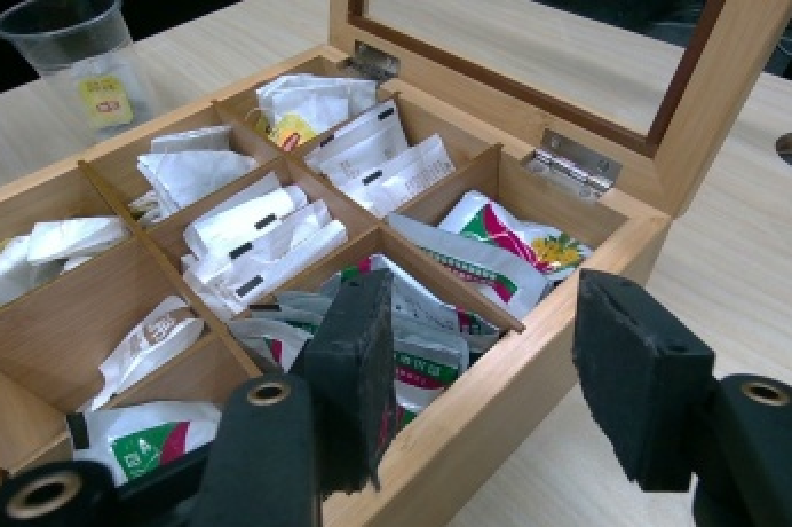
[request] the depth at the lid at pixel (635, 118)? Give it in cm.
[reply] Approximately 20.8 cm.
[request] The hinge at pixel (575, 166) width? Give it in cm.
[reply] Approximately 1.9 cm.
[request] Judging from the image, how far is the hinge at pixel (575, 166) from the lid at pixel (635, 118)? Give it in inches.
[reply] Approximately 1.2 in.
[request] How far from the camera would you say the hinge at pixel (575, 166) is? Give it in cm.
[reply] Approximately 21.2 cm.
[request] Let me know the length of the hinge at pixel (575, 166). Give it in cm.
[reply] Approximately 3.7 cm.
